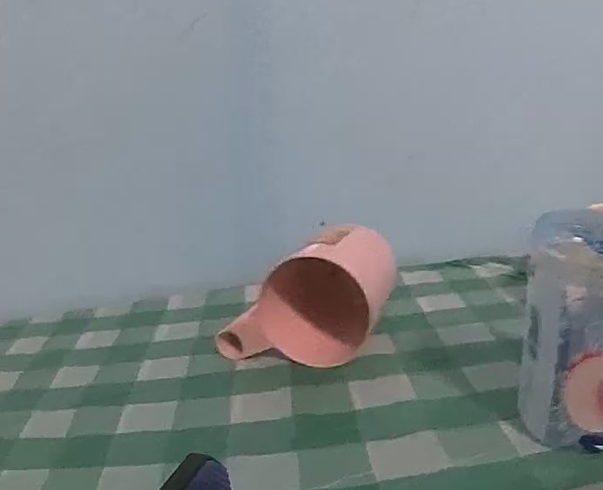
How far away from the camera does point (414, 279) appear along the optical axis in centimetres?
46.5

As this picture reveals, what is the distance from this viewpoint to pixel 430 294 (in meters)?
0.428

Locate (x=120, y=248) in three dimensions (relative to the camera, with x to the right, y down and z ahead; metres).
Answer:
(-0.169, 0.000, 0.474)

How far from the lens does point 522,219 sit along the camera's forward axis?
1.648ft

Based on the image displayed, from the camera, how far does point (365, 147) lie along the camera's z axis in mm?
473

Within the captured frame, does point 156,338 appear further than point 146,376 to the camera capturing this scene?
Yes

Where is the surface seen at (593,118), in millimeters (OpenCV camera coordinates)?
(291, -139, 481)

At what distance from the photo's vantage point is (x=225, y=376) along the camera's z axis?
0.334m

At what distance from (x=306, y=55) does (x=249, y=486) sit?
0.351 meters

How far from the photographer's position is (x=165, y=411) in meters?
0.299

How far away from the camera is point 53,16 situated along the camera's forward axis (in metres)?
0.415

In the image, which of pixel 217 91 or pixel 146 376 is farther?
pixel 217 91

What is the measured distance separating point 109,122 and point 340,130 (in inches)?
8.14

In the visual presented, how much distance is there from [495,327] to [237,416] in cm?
19.1

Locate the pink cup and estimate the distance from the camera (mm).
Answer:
[322, 298], 385 mm

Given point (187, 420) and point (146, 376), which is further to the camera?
point (146, 376)

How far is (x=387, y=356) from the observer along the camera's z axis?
0.336m

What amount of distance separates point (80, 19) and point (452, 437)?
0.442m
